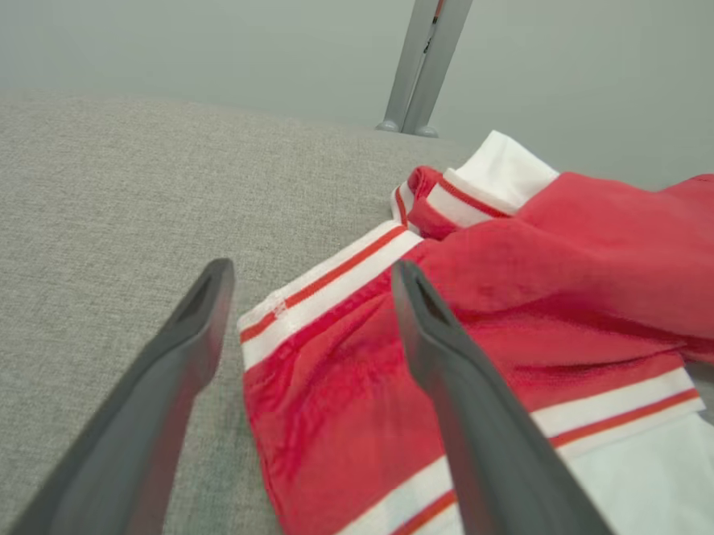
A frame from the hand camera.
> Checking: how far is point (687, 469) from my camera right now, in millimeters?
157 mm from the camera.
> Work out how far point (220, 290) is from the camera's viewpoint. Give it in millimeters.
Point (220, 290) sits about 88 mm away.
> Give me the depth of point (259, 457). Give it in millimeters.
Point (259, 457) sits about 127 mm away.
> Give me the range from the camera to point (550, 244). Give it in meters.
0.138 m from the camera.
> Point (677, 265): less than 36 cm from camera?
yes
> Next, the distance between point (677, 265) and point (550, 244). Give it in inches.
I get 2.0 in.
